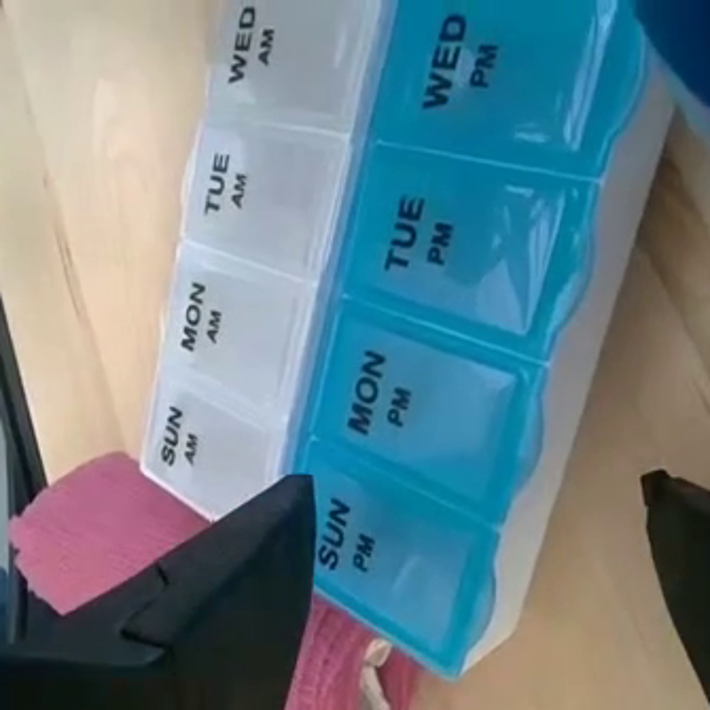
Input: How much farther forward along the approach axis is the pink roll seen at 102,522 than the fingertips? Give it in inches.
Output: 2.0
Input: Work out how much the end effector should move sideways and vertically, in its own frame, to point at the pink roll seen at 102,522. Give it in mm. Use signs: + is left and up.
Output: +91, -35
